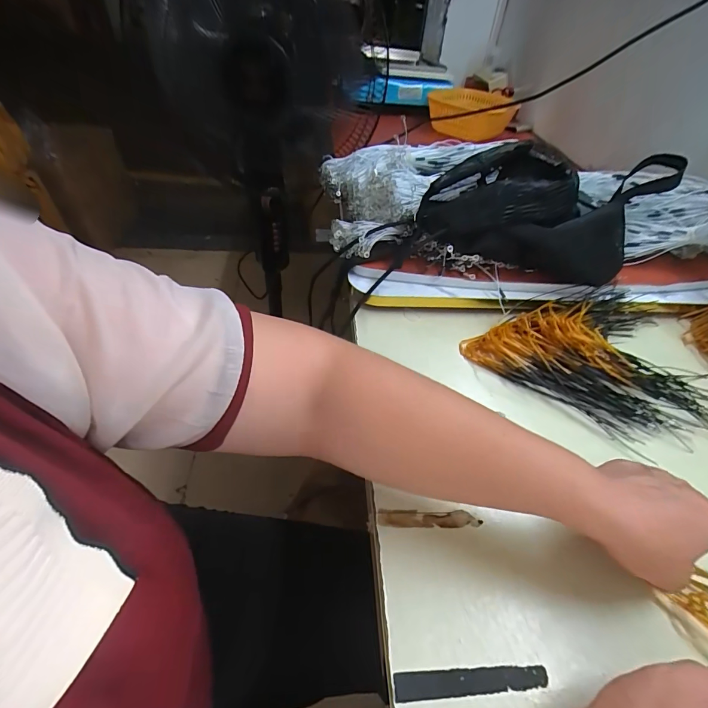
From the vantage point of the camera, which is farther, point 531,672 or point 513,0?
point 513,0

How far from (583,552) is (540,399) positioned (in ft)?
0.542

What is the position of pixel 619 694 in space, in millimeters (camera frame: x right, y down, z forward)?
(149, 192, 217)

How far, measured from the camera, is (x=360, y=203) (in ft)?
1.801

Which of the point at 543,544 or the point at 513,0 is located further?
the point at 513,0

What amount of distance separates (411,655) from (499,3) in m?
1.799

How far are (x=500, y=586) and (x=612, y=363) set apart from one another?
10.98 inches

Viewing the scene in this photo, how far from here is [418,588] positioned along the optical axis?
0.956 ft

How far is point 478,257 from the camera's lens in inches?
20.05

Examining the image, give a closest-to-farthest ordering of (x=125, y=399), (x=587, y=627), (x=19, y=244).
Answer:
1. (x=19, y=244)
2. (x=125, y=399)
3. (x=587, y=627)

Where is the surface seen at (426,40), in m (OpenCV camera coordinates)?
(0.244, -1.059, 1.303)

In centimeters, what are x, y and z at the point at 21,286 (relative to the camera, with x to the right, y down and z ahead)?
(-13.4, -2.7, 15.5)

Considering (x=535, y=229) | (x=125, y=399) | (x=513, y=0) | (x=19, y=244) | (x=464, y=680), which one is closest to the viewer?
(x=19, y=244)

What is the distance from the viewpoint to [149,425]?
0.209 m

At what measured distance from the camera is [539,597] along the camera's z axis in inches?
11.60

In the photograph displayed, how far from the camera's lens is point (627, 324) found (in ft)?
1.734

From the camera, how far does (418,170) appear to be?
62.4 cm

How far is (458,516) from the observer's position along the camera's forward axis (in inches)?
12.98

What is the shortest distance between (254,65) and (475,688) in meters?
0.763

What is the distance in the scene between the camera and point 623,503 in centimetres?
25.3

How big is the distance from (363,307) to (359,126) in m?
0.422

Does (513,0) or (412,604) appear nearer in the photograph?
(412,604)
